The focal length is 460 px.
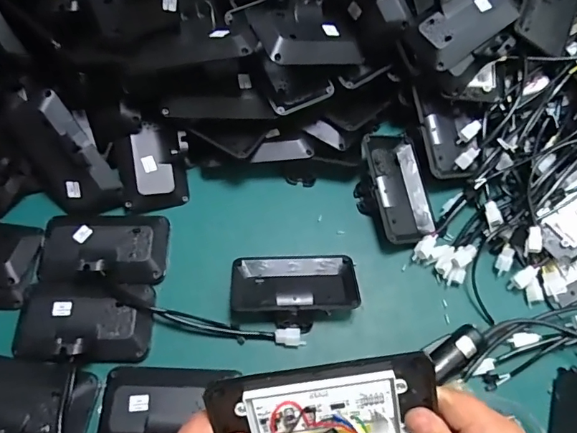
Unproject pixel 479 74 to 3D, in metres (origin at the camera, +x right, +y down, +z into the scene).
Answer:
(0.278, -0.206, 0.663)

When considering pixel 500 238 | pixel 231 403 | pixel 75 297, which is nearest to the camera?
pixel 231 403

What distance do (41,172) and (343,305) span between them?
1.395 feet

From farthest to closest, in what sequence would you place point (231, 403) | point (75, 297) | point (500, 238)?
point (500, 238), point (75, 297), point (231, 403)

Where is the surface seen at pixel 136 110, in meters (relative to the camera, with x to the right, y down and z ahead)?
(-0.201, -0.140, 0.601)

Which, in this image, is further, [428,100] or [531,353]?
[428,100]

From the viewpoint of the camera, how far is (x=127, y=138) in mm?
621

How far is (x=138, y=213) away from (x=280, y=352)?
0.266m

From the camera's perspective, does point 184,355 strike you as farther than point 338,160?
No

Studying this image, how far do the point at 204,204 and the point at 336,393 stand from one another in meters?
0.385

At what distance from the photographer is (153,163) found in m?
0.617

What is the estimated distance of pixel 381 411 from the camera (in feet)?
1.060

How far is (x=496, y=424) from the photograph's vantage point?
30.4 centimetres

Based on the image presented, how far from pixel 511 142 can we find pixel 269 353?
44.3cm

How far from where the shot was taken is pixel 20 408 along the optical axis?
1.652 feet

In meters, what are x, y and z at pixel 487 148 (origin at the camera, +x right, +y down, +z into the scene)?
(0.285, -0.098, 0.653)

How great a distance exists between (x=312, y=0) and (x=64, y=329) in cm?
49.5

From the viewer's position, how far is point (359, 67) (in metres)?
0.630

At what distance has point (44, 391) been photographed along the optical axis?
520 millimetres

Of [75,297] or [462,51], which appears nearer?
[75,297]

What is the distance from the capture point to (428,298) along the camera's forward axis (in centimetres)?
59.7

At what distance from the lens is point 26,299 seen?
0.564 meters

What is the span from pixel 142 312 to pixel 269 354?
16.5cm
